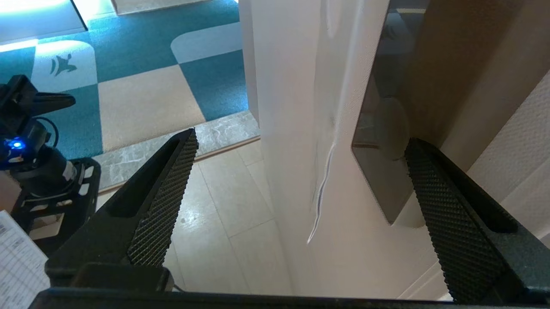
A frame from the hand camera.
3D dist point column 240, row 108 to point column 248, row 238 = 0.79 m.
3D dist point column 257, row 264 to point column 244, row 193 = 0.32 m.
depth of point column 248, row 238 = 1.08 m.
